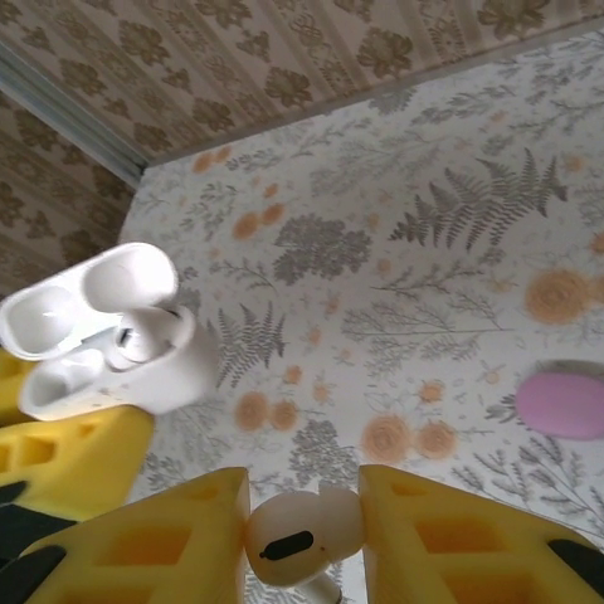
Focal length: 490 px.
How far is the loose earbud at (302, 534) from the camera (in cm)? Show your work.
True span ≈ 1.9 cm
Edge pixels: (251, 515), (353, 554)
Span in the image = √((353 - 251)² + (554 - 515)²) = 109 px
Depth = focal length · true span / span in the image = 490 · 1.9 / 109 = 8.5 cm
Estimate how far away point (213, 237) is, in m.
0.642
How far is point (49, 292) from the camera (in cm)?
14.8
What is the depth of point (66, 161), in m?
0.792
